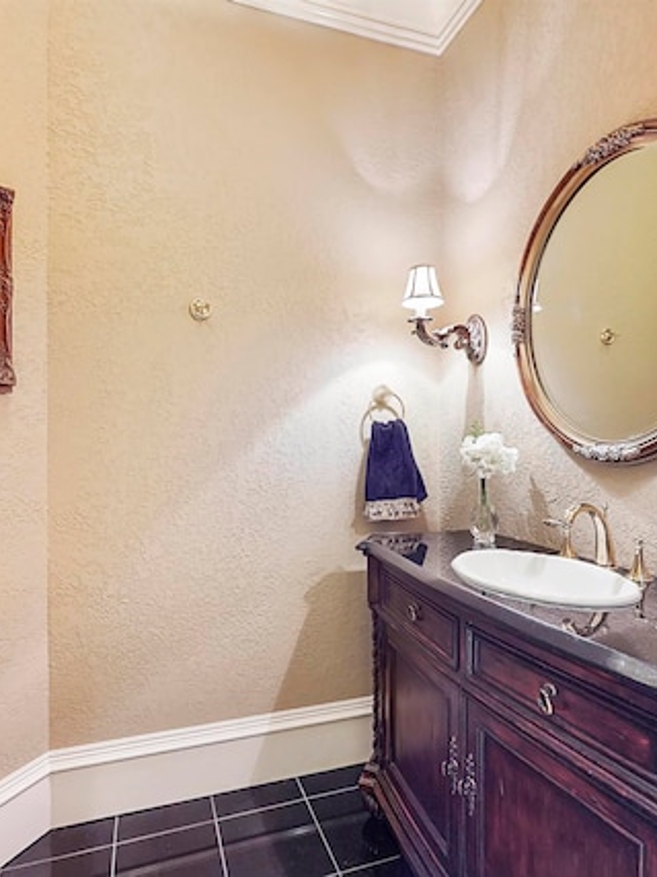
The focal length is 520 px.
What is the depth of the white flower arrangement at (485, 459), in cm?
161.1
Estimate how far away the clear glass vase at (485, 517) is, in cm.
167.7
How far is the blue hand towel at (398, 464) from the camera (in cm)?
197.2
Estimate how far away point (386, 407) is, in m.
2.076
